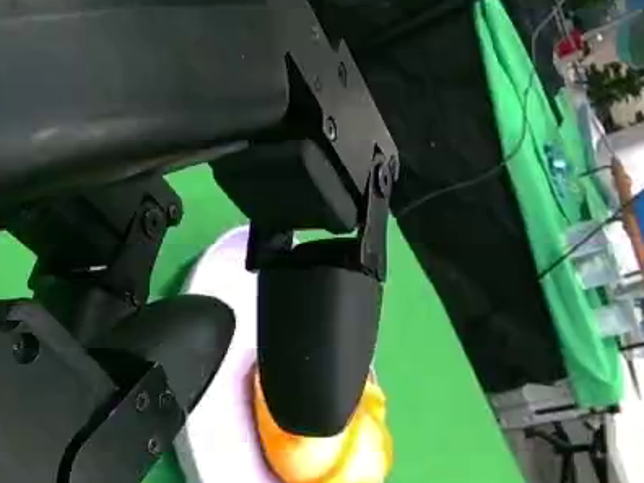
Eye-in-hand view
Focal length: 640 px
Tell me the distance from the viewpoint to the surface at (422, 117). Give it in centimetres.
93.4
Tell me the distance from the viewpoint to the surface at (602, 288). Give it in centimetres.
114.7
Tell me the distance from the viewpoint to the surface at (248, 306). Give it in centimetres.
36.5
